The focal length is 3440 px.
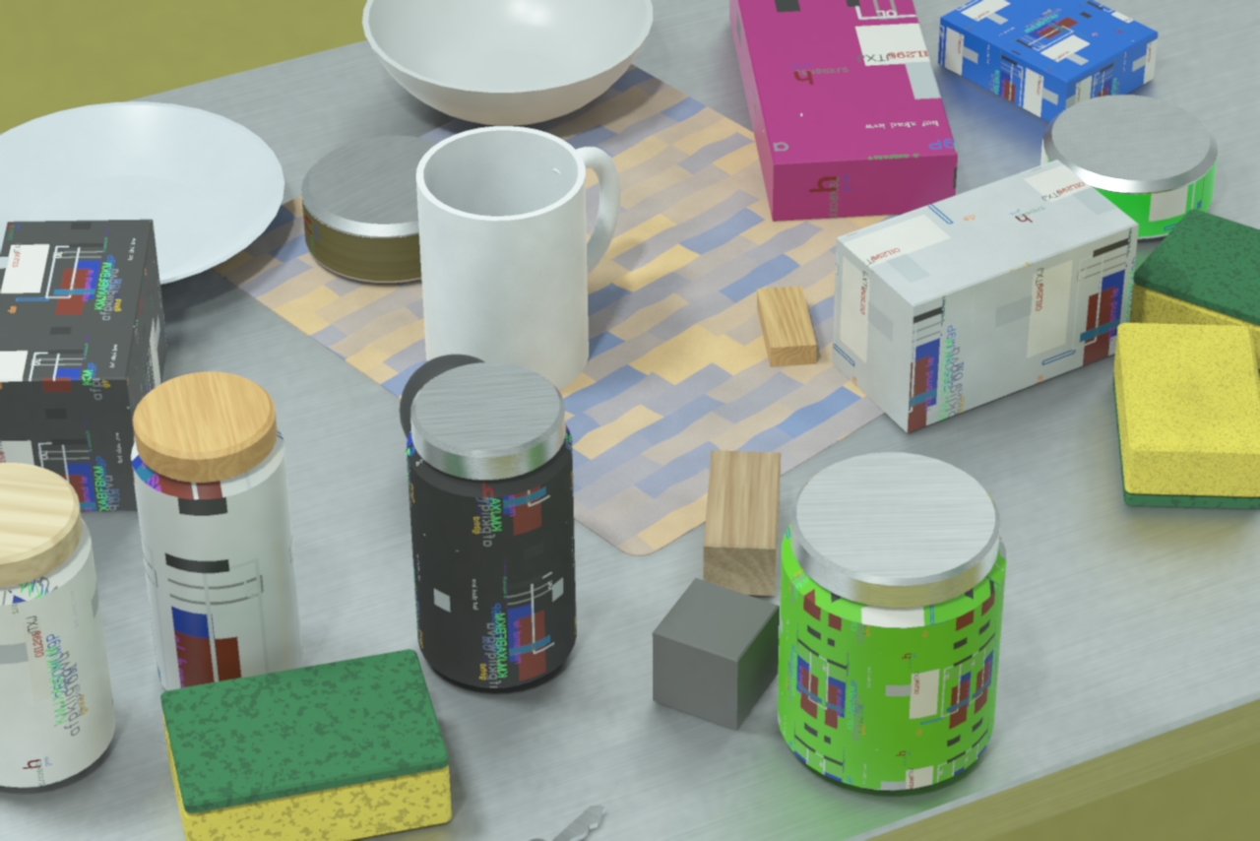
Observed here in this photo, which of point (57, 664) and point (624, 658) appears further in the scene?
point (624, 658)

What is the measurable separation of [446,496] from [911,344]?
0.265m

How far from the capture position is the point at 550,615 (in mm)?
1402

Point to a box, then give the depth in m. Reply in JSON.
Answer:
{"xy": [79, 350], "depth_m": 1.486}

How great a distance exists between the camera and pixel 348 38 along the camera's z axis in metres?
3.236

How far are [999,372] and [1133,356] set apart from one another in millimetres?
62

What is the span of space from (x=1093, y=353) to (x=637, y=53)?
302 mm

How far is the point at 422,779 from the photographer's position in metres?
1.340

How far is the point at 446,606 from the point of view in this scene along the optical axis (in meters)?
1.394

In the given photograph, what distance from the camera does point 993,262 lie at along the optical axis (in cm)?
153.4

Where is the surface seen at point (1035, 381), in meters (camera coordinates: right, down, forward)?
(0.186, -0.018, 1.580)

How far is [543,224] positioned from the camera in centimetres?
152.0

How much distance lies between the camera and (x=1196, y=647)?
1438 mm

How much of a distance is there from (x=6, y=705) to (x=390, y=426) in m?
0.279

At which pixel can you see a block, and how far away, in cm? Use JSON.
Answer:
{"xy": [716, 653], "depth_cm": 138.1}

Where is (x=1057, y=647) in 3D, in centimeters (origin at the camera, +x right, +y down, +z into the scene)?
(17.9, 9.5, 143.9)

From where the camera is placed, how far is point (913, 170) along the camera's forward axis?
1675 millimetres

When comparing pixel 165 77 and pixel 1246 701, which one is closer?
pixel 1246 701

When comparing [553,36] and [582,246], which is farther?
[553,36]
